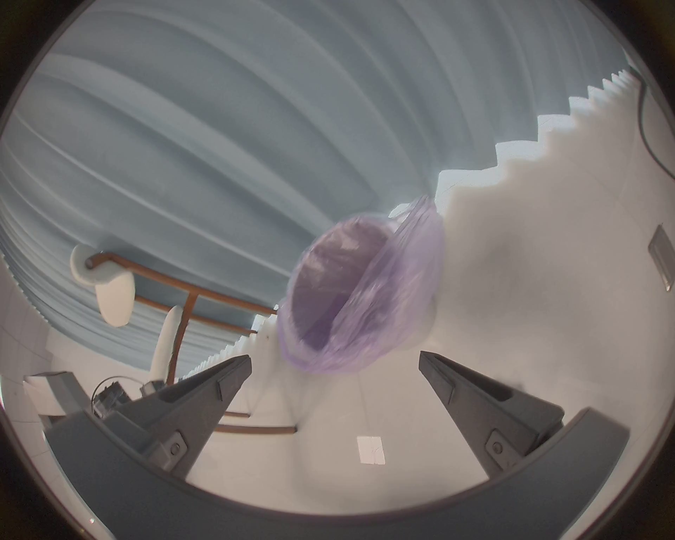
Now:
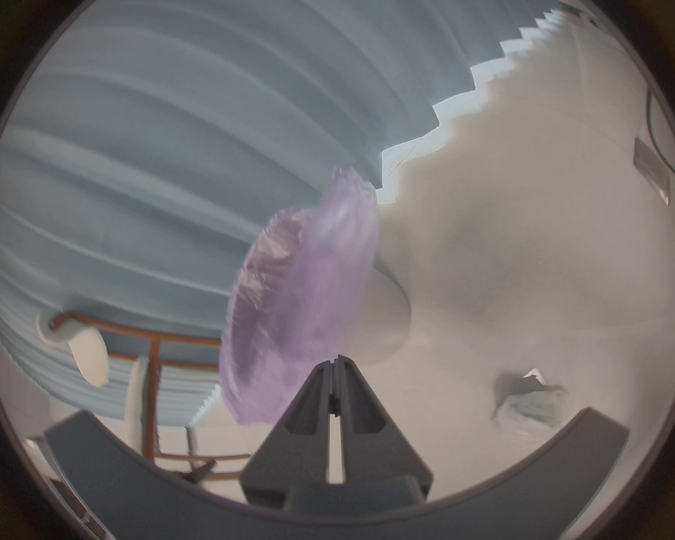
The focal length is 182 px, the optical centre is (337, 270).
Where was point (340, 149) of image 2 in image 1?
[408, 165]
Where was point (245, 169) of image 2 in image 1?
[322, 161]
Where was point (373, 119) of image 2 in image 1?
[441, 143]
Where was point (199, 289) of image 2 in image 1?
[250, 256]
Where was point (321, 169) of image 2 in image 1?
[387, 177]
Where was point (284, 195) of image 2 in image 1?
[349, 191]
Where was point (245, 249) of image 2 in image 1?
[299, 229]
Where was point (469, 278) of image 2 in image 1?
[488, 301]
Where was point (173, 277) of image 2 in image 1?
[228, 240]
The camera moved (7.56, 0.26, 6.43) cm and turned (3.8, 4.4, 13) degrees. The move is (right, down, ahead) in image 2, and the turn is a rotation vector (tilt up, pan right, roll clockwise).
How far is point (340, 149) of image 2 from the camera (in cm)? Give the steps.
Same point in image 1: (408, 165)
Lens distortion: too large to triangulate
Depth by eye ≈ 34.7 cm
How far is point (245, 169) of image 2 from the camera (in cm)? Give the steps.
Same point in image 1: (322, 161)
Lens distortion: too large to triangulate
Depth by eye ≈ 32.7 cm
